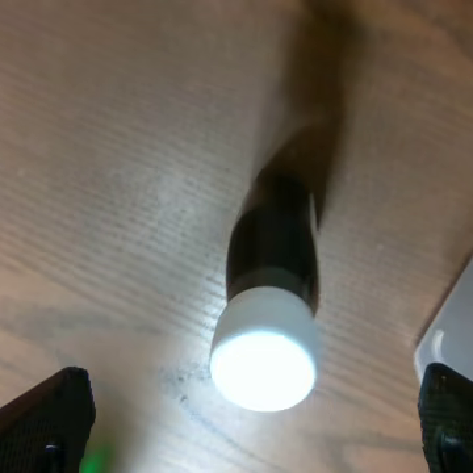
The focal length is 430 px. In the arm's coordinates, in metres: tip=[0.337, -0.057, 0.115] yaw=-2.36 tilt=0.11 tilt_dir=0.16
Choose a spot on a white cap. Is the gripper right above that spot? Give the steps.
White cap: pixel (263, 356)
Going straight down, the gripper lands at: (247, 345)
Offset right in the picture ≈ 0.004 m
Offset up in the picture ≈ -0.003 m
Picture right, in the arm's axes = (cos(yaw), sin(yaw)) = (cos(-2.36), sin(-2.36)) = (-0.710, -0.704)
Picture up, in the arm's axes = (-sin(yaw), cos(yaw)) = (0.704, -0.710)
Move = offset right · picture right + offset up · picture up = 0.004 · (-0.710, -0.704) + (-0.003) · (0.704, -0.710) = (-0.005, -0.001) m
New position = tip + move = (0.337, -0.057) + (-0.005, -0.001) = (0.332, -0.058) m
Distance to move = √((-0.005)² + (-0.001)²) = 0.005 m
Lined up (within 0.02 m)? 0.005 < 0.02, so yes
